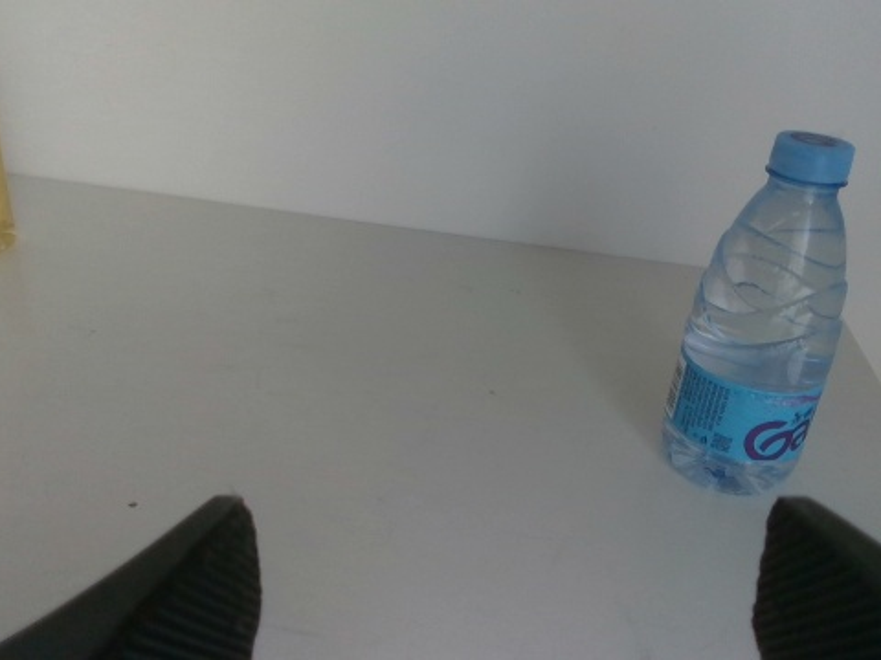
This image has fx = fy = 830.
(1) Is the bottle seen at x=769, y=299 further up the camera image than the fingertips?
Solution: Yes.
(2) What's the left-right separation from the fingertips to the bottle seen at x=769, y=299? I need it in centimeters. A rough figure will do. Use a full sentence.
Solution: The off-center distance of the bottle seen at x=769, y=299 from the gripper centerline is 12 cm right.
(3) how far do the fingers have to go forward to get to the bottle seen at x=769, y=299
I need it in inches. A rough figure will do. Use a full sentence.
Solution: The along-axis distance from the fingertips to the bottle seen at x=769, y=299 works out to 9 in.
